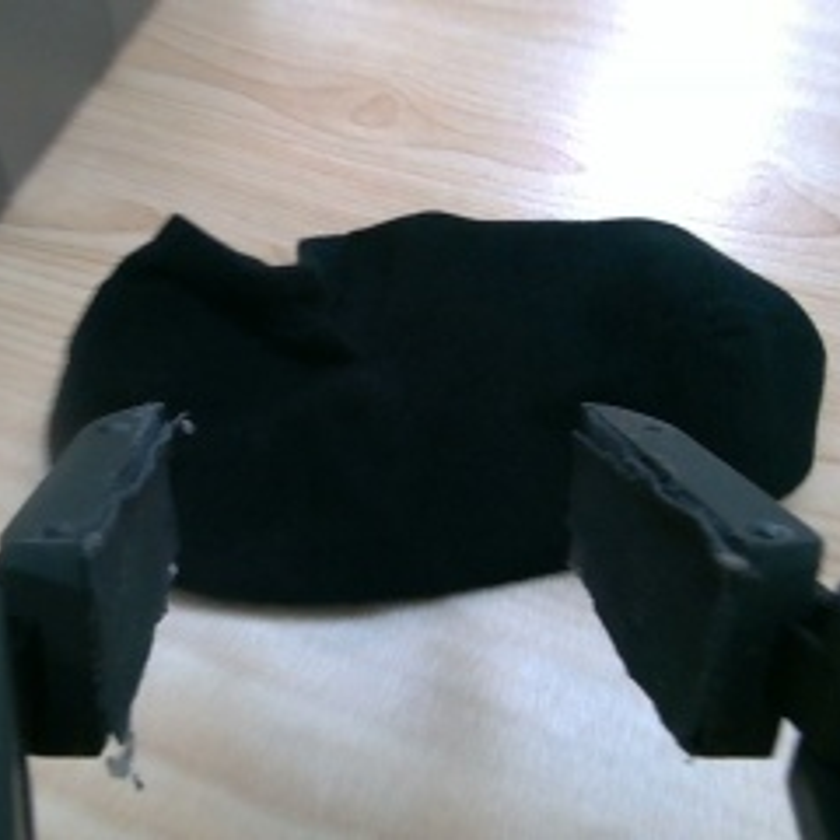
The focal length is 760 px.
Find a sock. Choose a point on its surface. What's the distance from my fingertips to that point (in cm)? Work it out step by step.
Where the fingertips would meet: at (369, 477), depth ≈ 11.2 cm
Sock: at (446, 383), depth ≈ 16.0 cm
Ahead = object depth - fingertip depth = 16.0 - 11.2 = 4.8 cm
Right of the fingertips ≈ 2.0 cm
Down from the fingertips ≈ -1.6 cm
Distance = √(ahead² + right² + down²) = √(4.8² + 2.0² + (-1.6)²) = 5.4 cm
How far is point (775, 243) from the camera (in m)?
0.19
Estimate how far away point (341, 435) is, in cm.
15.2
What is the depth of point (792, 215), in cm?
19.2
